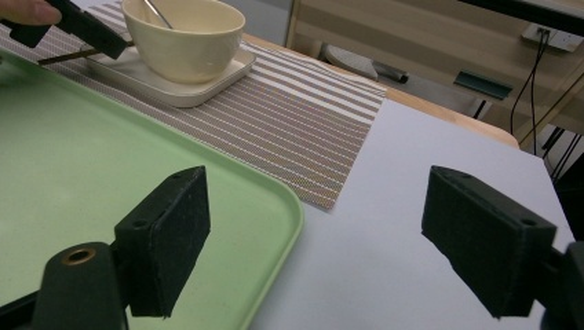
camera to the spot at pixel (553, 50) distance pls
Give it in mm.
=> approx. 1078 mm
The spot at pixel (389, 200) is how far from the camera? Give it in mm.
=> approx. 255 mm
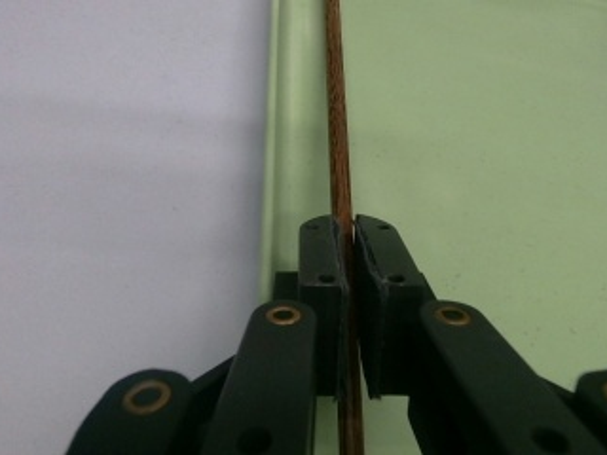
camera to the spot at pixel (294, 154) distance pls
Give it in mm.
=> approx. 137 mm
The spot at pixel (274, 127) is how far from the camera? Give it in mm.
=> approx. 133 mm
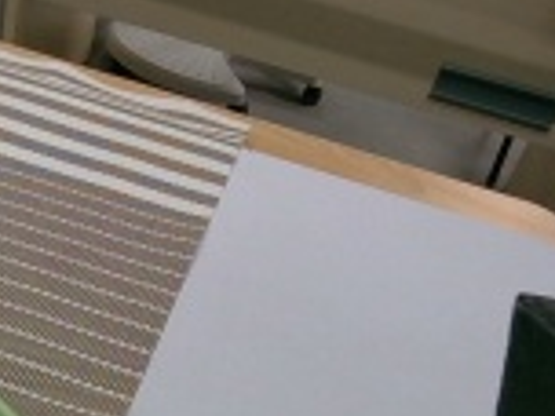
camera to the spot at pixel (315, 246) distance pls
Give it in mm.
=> approx. 368 mm
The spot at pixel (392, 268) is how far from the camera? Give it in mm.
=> approx. 371 mm
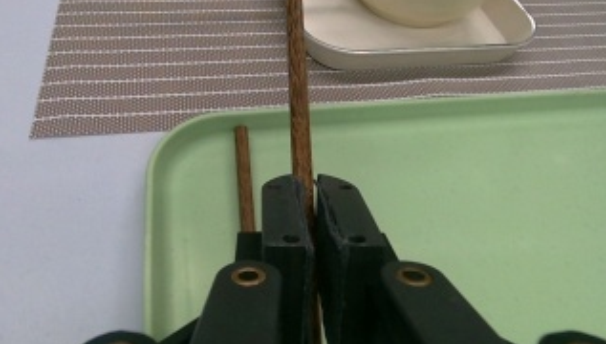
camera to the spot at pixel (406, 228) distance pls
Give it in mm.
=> approx. 184 mm
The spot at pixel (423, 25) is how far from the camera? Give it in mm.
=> approx. 275 mm
